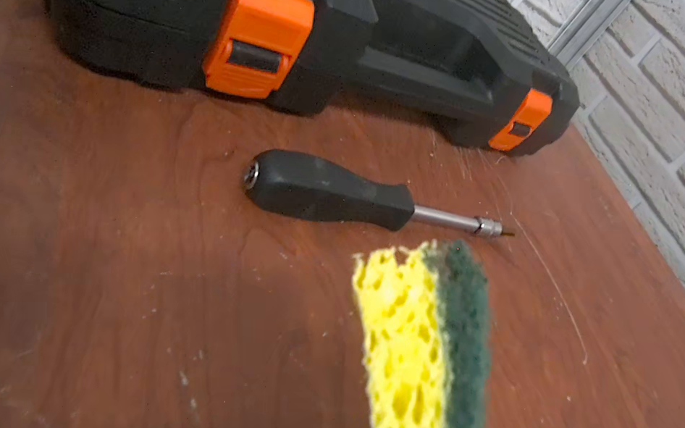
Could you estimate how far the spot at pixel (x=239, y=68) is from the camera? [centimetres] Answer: 23.7
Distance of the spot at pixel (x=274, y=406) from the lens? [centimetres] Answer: 18.0
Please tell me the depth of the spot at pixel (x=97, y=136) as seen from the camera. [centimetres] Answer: 21.5
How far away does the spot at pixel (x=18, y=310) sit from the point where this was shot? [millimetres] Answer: 165
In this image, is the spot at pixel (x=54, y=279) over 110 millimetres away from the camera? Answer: yes
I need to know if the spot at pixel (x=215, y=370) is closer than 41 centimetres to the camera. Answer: yes
